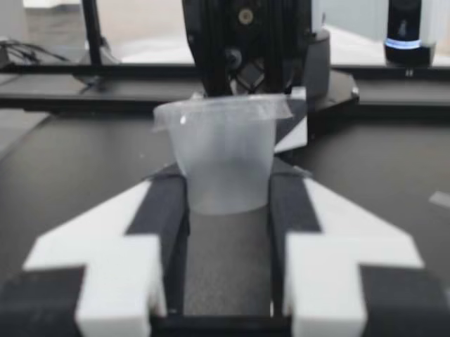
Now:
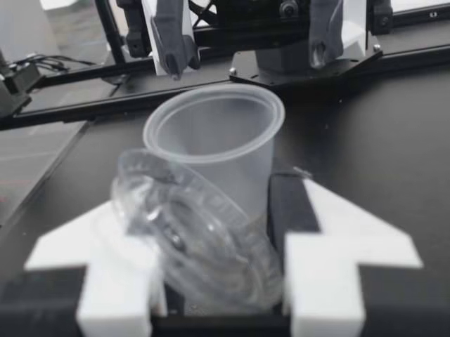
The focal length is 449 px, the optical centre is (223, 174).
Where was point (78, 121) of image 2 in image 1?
[40, 113]
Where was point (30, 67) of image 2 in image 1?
[1, 50]
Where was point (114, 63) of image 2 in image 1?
[89, 63]
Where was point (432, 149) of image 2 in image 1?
[399, 196]
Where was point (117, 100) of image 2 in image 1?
[90, 98]
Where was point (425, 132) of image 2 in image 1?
[393, 179]
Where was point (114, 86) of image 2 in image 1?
[86, 86]
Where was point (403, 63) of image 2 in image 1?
[377, 111]
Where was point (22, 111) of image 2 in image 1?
out of view
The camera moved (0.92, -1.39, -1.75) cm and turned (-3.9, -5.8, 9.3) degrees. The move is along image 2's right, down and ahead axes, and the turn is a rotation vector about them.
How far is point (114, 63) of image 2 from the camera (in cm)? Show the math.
Match in image 1: (89, 63)
Lens distortion: small
Without the rotation = (89, 63) rotated by (3.9, 5.8, -9.3) degrees = (117, 53)
Parallax in y = 53 - 63 = -10 px
Pixels from centre = 53 - 174 = -121 px
Depth = (focal length · move down - pixels from centre · move ahead) / parallax = (449 · (-1.39) - (-121) · (-1.75)) / (-10) = (-624.11 - 211.75) / (-10) = -835.86 / (-10) = 83.6 cm
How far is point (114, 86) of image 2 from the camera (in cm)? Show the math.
Match in image 1: (86, 86)
Lens distortion: small
Without the rotation = (86, 86) rotated by (3.9, 5.8, -9.3) degrees = (118, 76)
Parallax in y = 76 - 86 = -10 px
Pixels from centre = 76 - 174 = -98 px
Depth = (focal length · move down - pixels from centre · move ahead) / parallax = (449 · (-1.39) - (-98) · (-1.75)) / (-10) = (-624.11 - 171.5) / (-10) = -795.61 / (-10) = 79.6 cm
